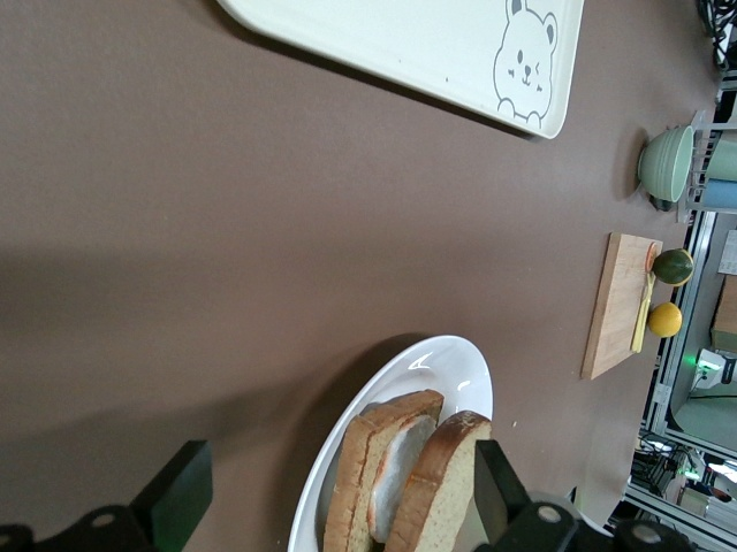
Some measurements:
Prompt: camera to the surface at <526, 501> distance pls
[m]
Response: About 0.113 m.

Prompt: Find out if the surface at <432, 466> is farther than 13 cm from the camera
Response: Yep.

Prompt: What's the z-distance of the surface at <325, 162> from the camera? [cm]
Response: About 24.9 cm.

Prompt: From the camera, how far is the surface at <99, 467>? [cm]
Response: About 19.0 cm.

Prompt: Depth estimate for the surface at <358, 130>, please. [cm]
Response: About 26.3 cm.

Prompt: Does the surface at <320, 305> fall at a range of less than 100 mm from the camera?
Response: Nope.

